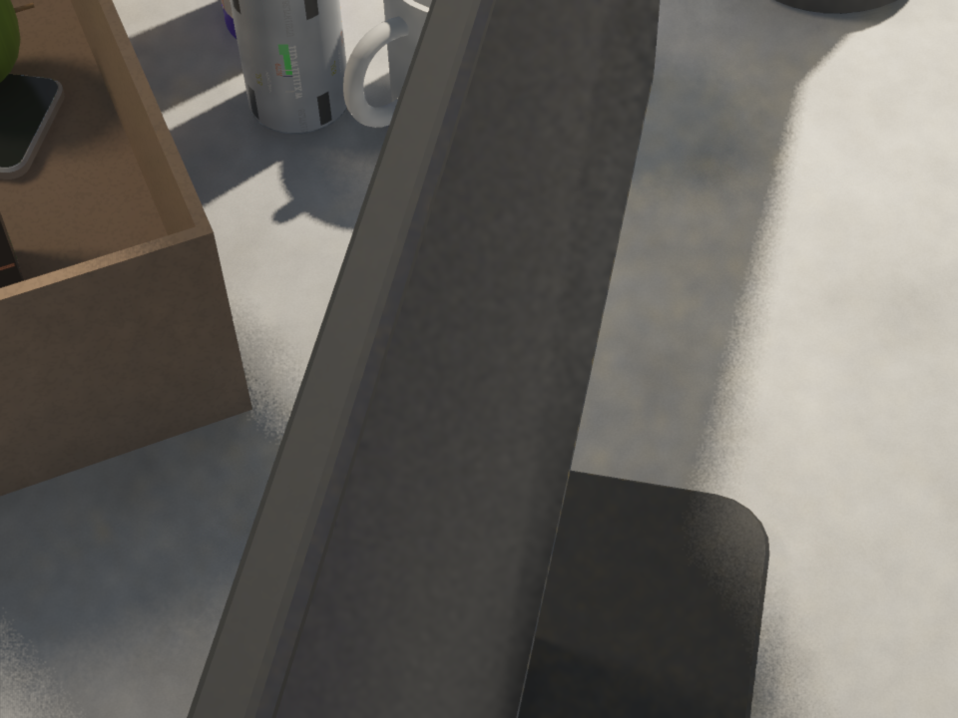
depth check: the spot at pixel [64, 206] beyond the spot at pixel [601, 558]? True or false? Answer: true
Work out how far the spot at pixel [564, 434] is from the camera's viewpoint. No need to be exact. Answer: 562 mm
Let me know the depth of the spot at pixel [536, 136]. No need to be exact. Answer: 369 mm
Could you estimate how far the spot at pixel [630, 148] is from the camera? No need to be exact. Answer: 662 mm
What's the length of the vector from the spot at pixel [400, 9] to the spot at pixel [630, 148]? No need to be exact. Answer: 180 mm
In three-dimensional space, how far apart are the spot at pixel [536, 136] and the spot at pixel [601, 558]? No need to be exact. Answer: 348 mm
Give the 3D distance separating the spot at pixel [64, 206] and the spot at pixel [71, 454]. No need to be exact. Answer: 158 mm
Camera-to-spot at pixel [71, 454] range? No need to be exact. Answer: 723 mm
